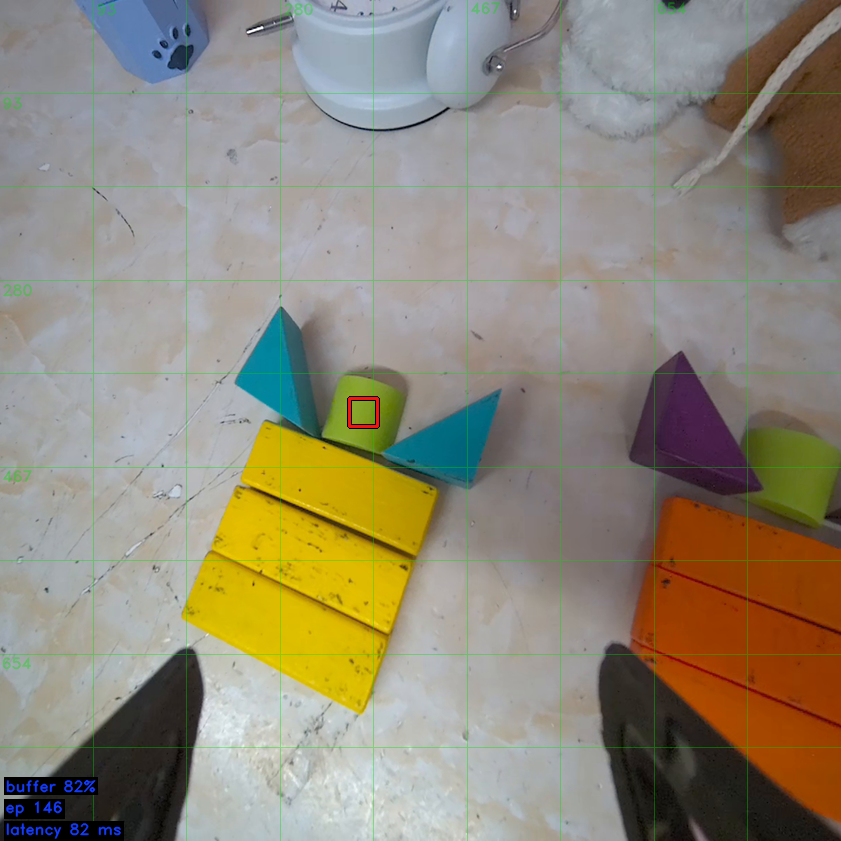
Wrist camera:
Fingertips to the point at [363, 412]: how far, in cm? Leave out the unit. 13.6
